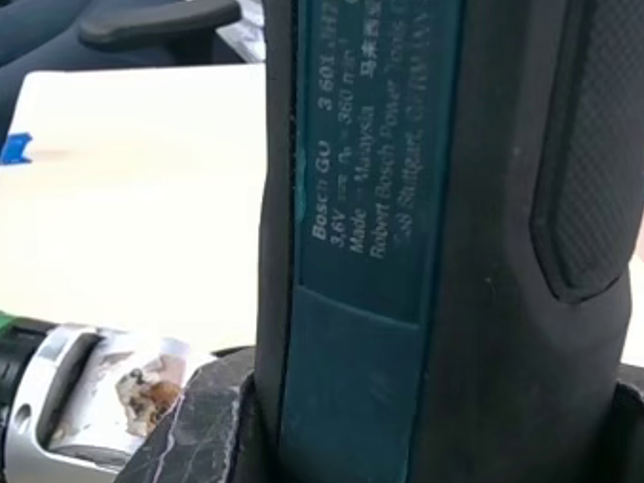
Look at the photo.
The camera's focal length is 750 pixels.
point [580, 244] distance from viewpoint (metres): 0.06
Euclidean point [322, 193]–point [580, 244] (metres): 0.02
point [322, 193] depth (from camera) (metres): 0.06
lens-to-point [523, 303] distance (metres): 0.06
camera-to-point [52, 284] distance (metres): 0.40
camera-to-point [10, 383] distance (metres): 0.22
